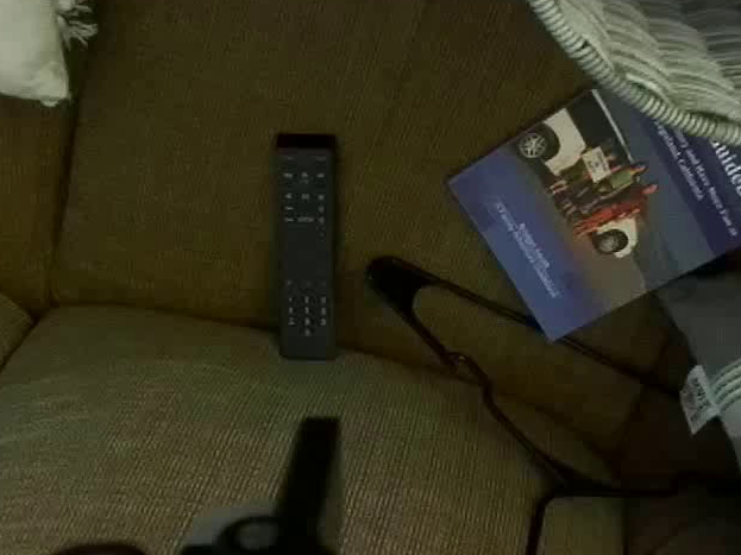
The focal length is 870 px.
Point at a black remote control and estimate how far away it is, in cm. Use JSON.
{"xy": [303, 151], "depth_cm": 66.5}
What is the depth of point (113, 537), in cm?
55.8
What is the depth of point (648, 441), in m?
0.766
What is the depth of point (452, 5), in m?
0.615
